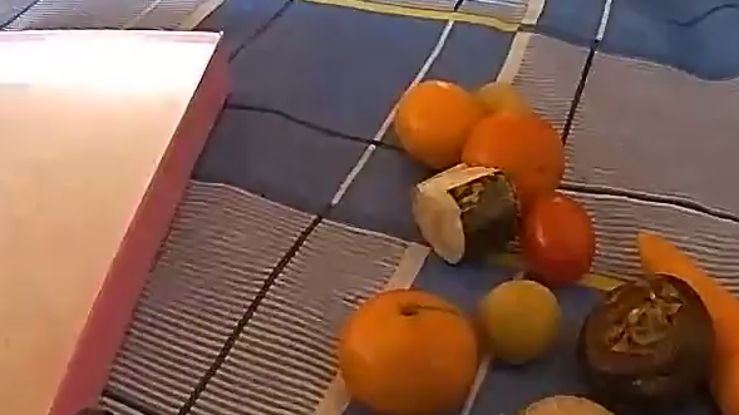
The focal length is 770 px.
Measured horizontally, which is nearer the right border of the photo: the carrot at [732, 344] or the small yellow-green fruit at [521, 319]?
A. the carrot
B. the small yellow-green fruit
A

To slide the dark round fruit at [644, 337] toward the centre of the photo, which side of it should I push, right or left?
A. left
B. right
B

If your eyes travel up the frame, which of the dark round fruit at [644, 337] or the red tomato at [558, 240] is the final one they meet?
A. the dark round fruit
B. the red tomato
B

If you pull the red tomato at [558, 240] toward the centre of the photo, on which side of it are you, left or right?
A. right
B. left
B

